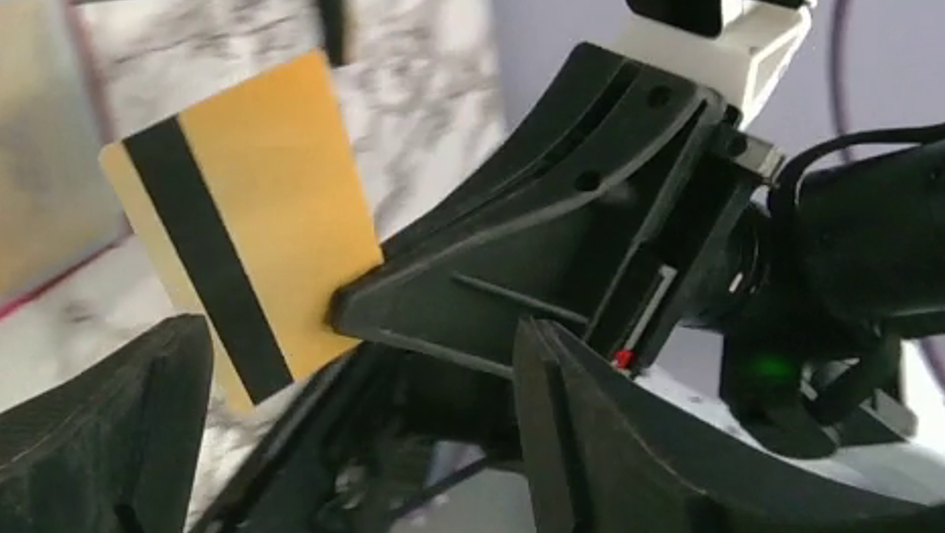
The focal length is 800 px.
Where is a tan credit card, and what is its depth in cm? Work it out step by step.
Location: (242, 200)
Opposite edges: (164, 283), (363, 190)
Apparent size = √((363 − 164)² + (283 − 190)²) = 220 px
Physical size ≈ 5.2 cm
Depth = focal length × physical size ÷ apparent size = 800 × 5.2 ÷ 220 = 18.9 cm
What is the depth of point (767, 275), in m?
0.288
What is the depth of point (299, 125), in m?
0.180
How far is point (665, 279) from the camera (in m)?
0.235
